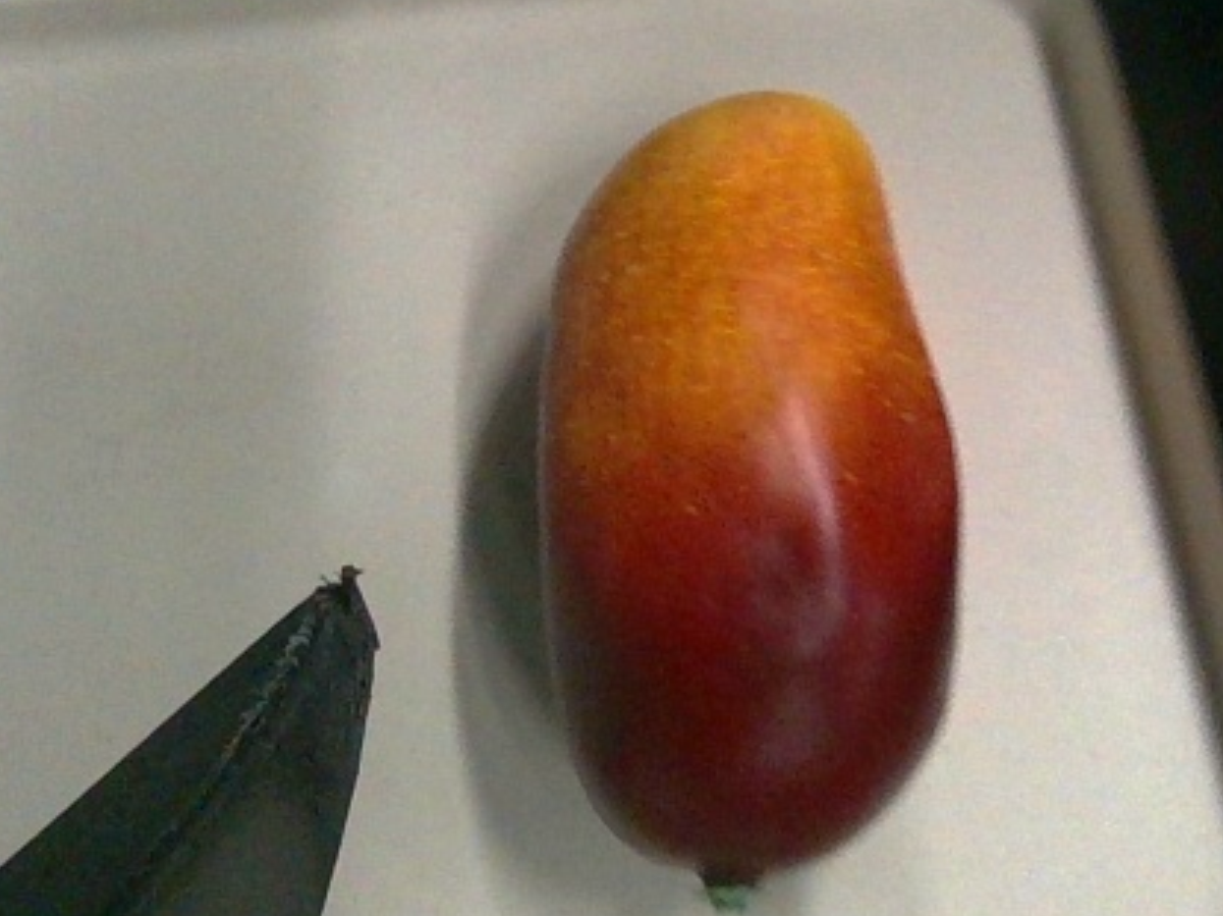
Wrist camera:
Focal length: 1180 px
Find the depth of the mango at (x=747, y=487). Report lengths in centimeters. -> Estimated at 14.2 cm.
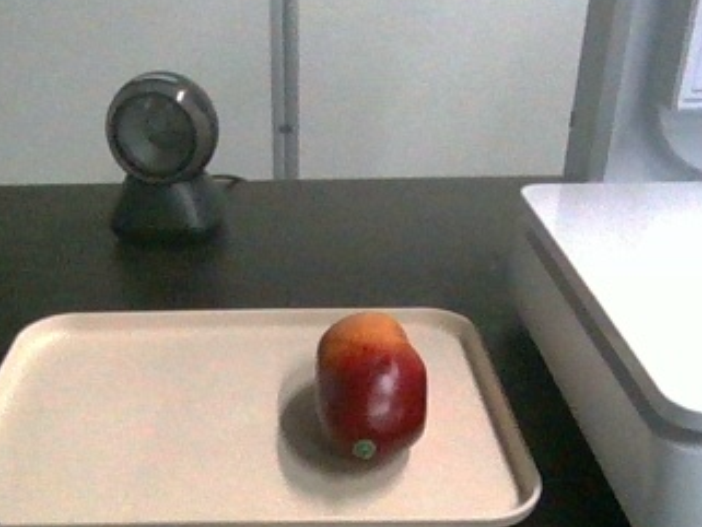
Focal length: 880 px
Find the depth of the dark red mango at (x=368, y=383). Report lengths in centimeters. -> Estimated at 44.1 cm.
